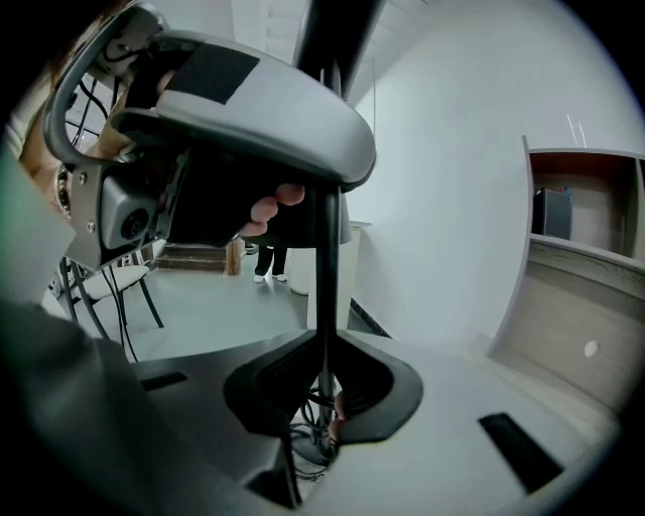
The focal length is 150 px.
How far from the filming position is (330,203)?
8.4 cm

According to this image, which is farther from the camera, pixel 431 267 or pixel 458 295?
pixel 431 267

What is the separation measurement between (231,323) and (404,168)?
4.987 feet

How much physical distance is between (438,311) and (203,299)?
1.711m

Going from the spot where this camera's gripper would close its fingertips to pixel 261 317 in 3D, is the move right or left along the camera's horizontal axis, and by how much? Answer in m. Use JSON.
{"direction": "left", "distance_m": 0.492}

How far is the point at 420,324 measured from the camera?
2.181ft

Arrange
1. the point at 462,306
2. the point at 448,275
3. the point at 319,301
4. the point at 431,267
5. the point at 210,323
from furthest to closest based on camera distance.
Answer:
the point at 210,323
the point at 431,267
the point at 448,275
the point at 462,306
the point at 319,301

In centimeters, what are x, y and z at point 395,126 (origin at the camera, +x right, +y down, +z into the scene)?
(45.8, -88.5, 78.7)

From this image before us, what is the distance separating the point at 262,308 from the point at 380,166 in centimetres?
144.4

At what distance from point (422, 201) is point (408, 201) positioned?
0.100m

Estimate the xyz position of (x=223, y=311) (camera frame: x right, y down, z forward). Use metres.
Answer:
(-0.824, 0.427, 1.039)

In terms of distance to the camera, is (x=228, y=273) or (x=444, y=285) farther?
(x=228, y=273)

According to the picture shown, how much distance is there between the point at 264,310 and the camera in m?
1.164

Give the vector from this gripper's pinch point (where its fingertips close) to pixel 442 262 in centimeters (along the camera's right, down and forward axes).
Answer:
(51.3, -3.4, 47.0)

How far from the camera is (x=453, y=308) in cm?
51.2

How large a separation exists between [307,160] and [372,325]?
117.7 centimetres

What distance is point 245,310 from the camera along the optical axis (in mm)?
1113

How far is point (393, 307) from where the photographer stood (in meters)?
0.868

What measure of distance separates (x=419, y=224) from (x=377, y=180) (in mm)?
526

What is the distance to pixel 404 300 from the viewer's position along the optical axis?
0.786 metres

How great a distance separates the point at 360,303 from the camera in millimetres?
1237

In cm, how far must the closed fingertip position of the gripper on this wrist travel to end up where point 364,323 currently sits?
116.8

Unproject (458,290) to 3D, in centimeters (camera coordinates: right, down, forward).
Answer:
(52.7, 13.2, 49.9)

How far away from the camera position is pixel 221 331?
2.750 ft

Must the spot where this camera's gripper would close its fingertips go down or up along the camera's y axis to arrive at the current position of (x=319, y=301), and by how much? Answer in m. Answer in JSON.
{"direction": "up", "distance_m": 0.025}

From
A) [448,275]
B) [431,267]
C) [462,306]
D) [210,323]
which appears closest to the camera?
[462,306]
